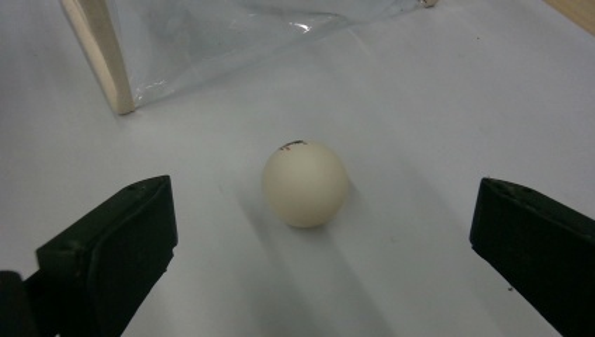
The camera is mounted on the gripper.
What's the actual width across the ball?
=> 1.5 inches.
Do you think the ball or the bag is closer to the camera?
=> The ball.
